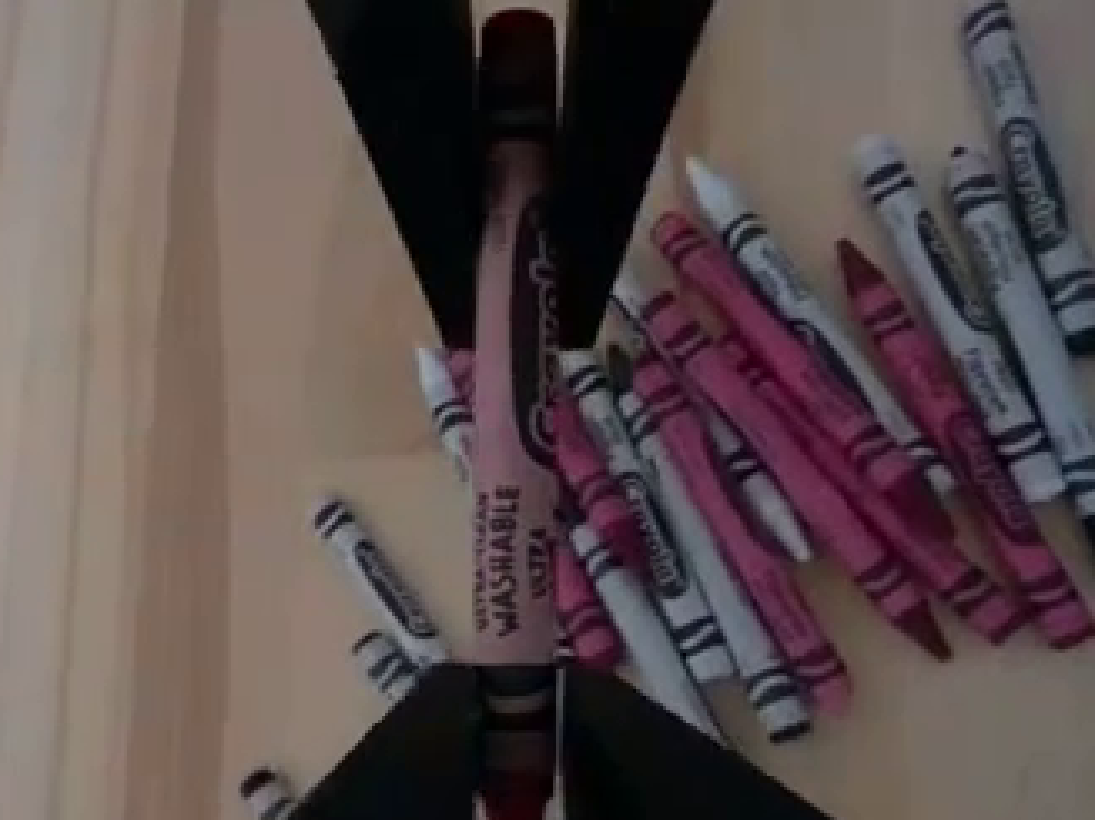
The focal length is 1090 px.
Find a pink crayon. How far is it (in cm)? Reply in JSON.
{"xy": [912, 356], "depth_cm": 21.1}
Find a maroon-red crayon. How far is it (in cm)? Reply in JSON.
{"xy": [996, 617], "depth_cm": 19.9}
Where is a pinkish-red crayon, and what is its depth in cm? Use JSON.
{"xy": [765, 577], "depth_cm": 21.4}
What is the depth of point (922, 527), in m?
0.205
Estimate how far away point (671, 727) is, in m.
0.089
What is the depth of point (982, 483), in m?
0.203
